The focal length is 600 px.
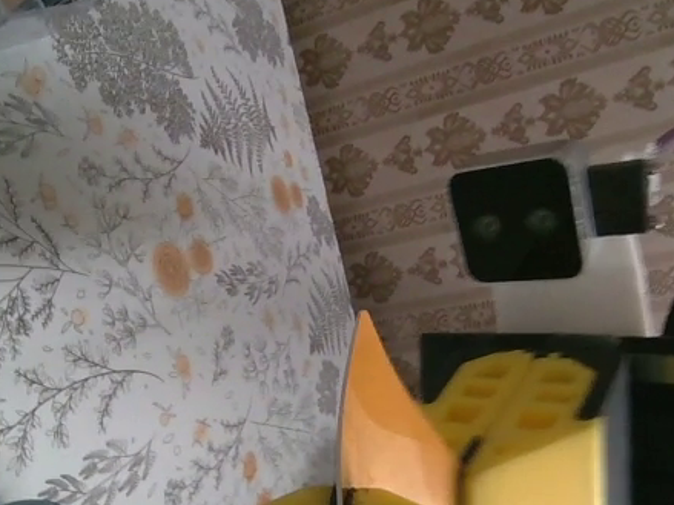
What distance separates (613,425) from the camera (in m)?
0.149

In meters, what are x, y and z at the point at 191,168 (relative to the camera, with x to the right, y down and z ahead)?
(-0.112, -0.064, 0.464)

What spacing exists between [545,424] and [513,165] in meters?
0.084

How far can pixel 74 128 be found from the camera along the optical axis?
1.161 feet

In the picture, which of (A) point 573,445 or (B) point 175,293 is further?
(B) point 175,293

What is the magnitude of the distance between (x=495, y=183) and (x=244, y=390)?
12.69 inches

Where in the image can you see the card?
(381,427)

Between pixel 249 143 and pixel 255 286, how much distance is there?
5.57 inches

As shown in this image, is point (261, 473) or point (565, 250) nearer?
point (565, 250)

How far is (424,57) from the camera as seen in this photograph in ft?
2.422

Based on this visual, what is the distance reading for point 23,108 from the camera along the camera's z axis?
0.322 metres

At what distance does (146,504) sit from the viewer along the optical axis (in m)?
0.336

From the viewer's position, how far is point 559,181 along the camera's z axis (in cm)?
18.5

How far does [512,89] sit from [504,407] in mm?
620

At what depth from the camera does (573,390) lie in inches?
6.06

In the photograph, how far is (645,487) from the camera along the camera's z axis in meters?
0.177

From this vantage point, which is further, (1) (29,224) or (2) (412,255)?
(2) (412,255)

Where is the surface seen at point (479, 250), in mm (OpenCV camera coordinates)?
(49, 0, 206)
